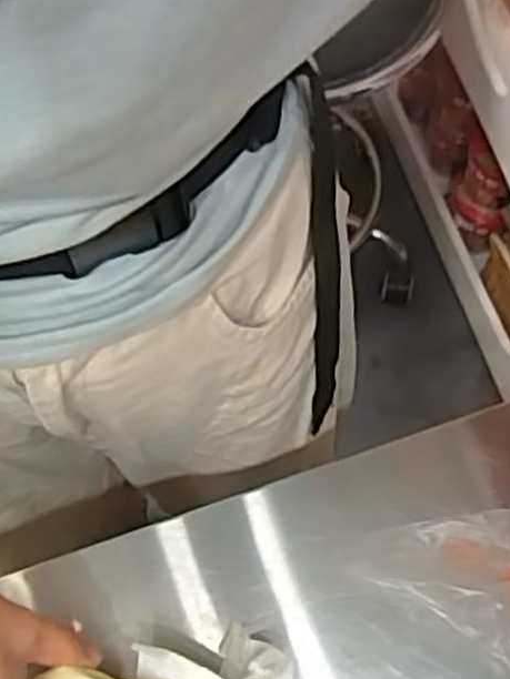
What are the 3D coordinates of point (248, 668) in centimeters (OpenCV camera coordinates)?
(-0.4, 16.8, 41.1)

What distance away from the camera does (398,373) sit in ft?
4.728

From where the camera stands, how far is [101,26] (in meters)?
0.232

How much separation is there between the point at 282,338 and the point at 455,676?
0.210 m

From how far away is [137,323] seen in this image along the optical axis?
39.7 centimetres

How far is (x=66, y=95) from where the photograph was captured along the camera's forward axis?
24.5 centimetres

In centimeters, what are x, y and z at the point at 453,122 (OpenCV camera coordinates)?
(33.1, -35.0, 146.1)

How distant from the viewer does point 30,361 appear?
0.388 m

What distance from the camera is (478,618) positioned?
1.369ft

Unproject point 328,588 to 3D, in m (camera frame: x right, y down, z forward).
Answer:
(0.041, 0.140, 0.457)

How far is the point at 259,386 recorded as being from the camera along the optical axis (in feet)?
1.624

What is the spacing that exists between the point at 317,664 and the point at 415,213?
1.158 metres

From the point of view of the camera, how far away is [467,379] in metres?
1.425

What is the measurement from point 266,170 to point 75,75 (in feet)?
0.568

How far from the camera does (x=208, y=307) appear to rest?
413 millimetres

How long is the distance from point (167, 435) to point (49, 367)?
12.9cm
